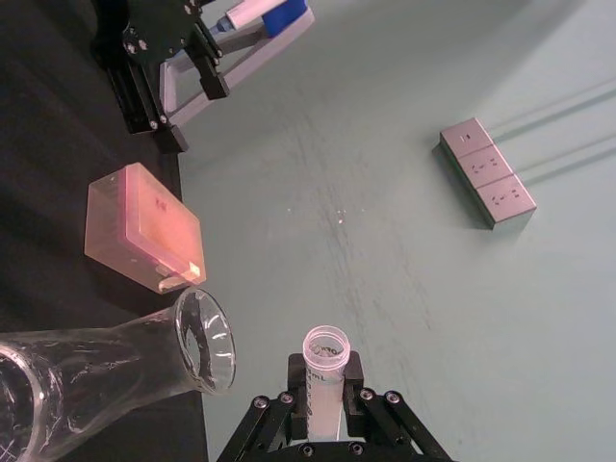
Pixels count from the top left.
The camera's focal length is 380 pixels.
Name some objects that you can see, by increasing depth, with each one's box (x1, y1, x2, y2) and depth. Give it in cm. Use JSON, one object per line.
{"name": "clear glass beaker", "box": [0, 288, 236, 462], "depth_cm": 14.7}
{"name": "pink plastic box", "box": [85, 163, 206, 294], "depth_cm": 32.2}
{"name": "power outlet strip", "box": [441, 118, 536, 229], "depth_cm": 76.3}

